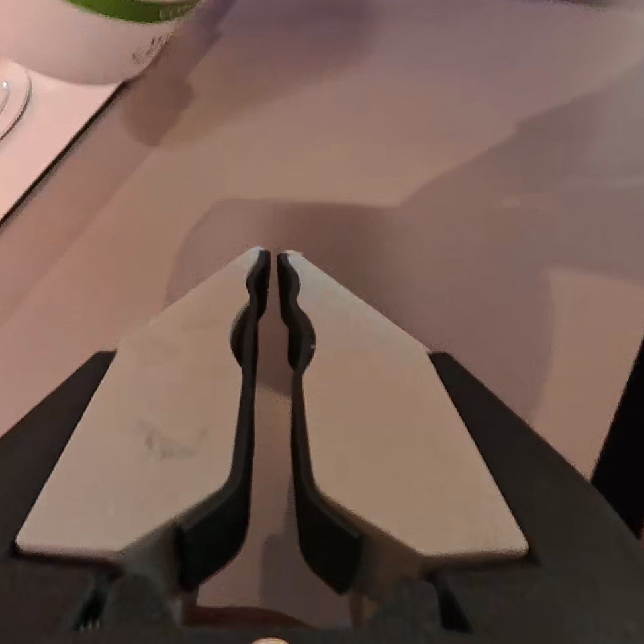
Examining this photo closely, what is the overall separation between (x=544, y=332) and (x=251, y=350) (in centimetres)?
10.6

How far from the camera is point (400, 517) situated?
7.0 cm

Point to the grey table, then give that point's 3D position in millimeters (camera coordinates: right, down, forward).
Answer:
(397, 108), at (31, -91, 226)

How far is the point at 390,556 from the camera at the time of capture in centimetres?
6.7

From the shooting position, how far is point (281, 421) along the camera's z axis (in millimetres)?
178

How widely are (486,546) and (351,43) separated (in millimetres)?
243

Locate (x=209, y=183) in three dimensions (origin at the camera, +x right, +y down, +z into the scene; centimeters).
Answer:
(-5.1, -6.2, 23.2)

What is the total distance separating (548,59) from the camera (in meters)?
0.220

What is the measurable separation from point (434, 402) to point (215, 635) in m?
0.048

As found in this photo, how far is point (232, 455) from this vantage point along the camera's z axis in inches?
3.00

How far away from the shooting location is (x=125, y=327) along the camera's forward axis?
209mm

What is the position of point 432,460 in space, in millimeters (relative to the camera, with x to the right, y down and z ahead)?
(15, 19, 78)

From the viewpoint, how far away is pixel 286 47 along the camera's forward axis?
260mm

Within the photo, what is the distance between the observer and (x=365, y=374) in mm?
92
